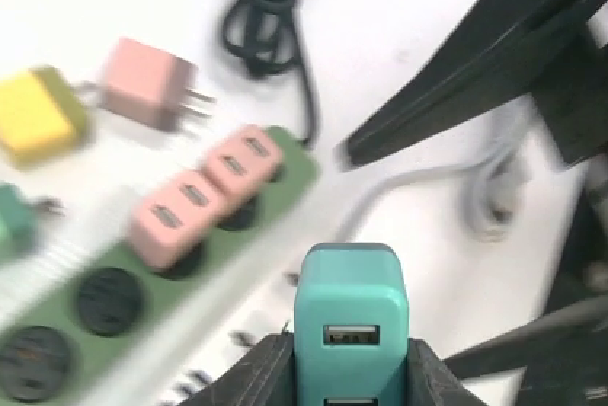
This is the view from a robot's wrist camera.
Sweeping across the image from its right edge, which of the teal boxy plastic charger plug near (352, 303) or the green power strip would the gripper draw level with first? the teal boxy plastic charger plug
From the camera's view, which side of the green power strip, right or left, is farther from the gripper? left
Which would a tape measure from the camera show a smaller reading for, the green power strip or the teal boxy plastic charger plug? the teal boxy plastic charger plug
